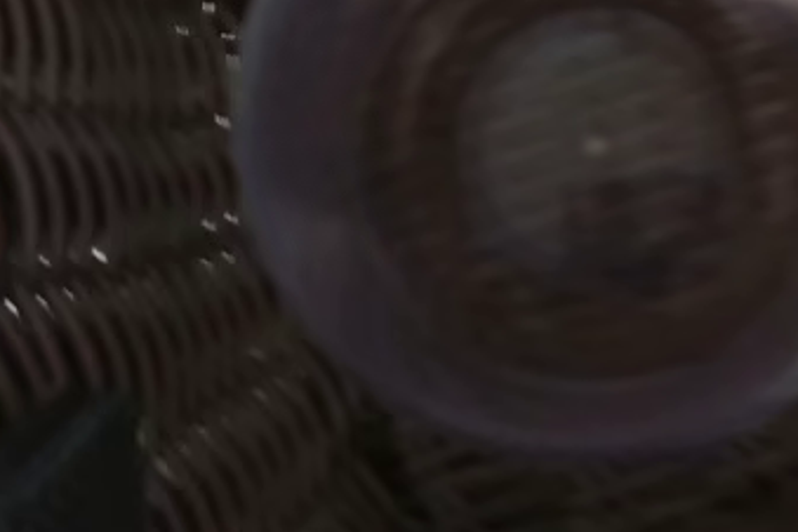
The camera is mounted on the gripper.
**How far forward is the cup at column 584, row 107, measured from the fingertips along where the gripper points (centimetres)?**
11.5 centimetres forward.

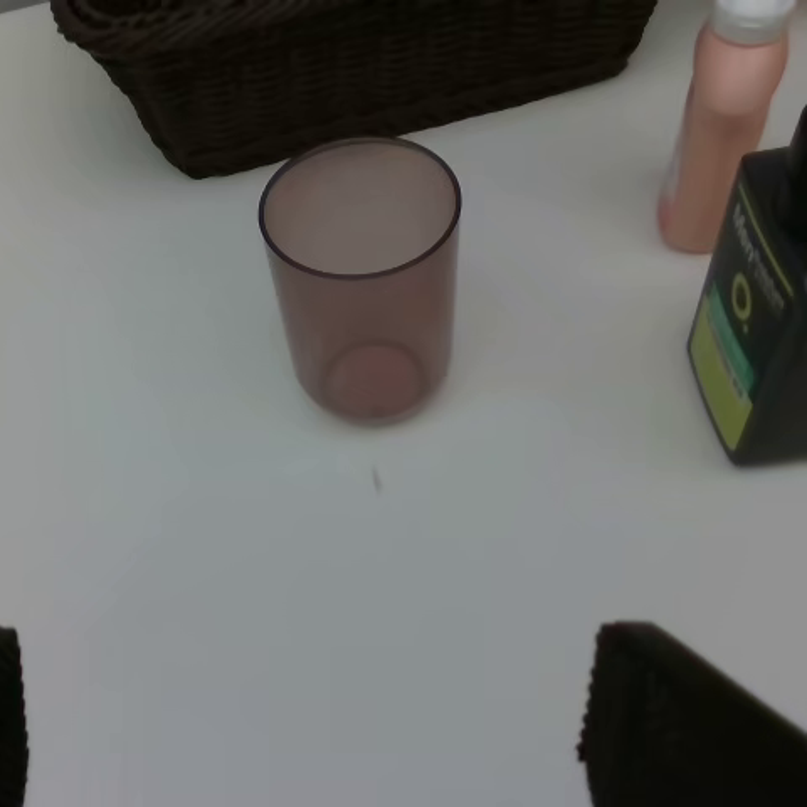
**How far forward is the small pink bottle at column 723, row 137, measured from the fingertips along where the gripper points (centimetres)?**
28.8 centimetres forward.

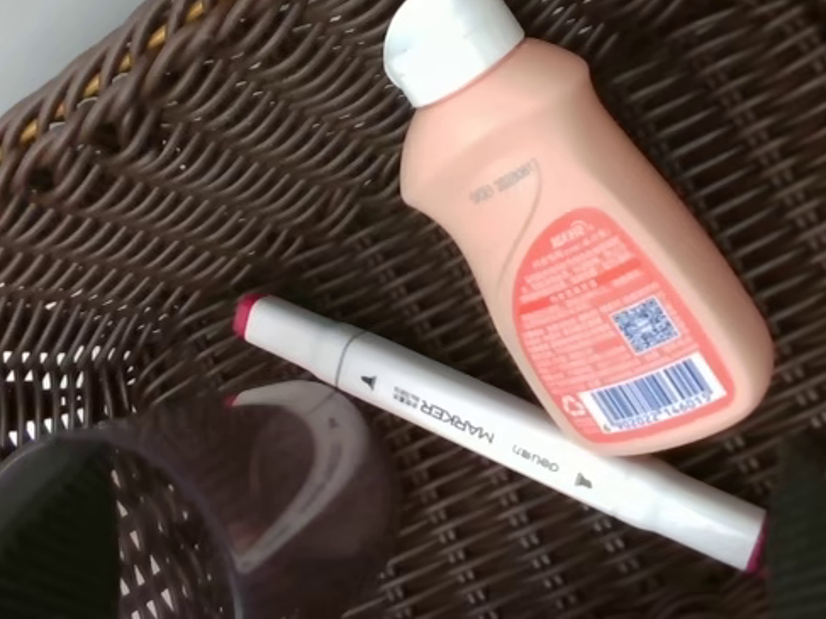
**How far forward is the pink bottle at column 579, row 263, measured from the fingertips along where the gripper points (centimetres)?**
9.7 centimetres forward.

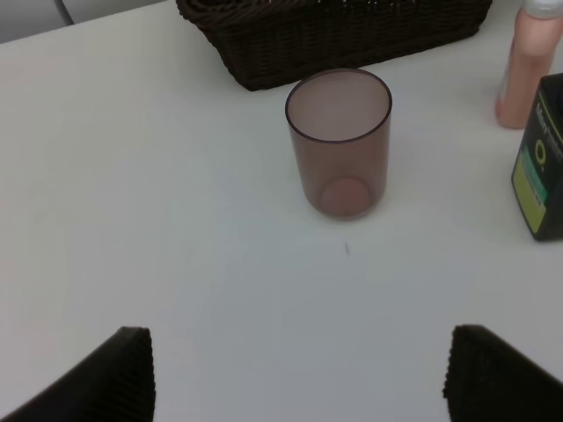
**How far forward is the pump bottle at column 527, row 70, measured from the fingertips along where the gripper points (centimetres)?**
29.3 centimetres forward.

